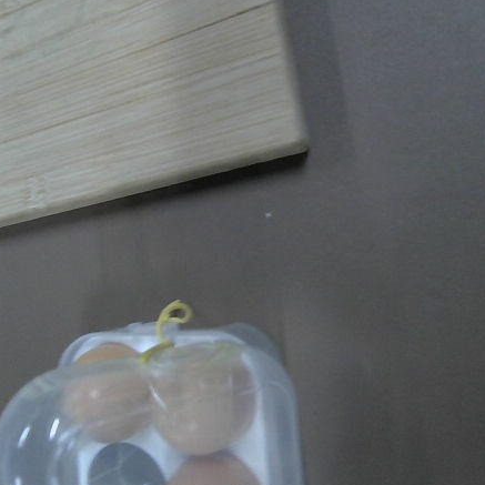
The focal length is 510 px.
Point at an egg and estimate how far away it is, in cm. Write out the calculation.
Location: (206, 483)
Endpoints: (169, 481), (259, 481)
Size in the image = 259 - 169 = 90 px
Actual size ≈ 3.6 cm
Distance = focal length × actual size / size in the image = 510 × 3.6 / 90 = 20.4 cm
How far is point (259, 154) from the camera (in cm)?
22.8
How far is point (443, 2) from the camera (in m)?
0.212
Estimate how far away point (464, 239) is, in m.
0.210
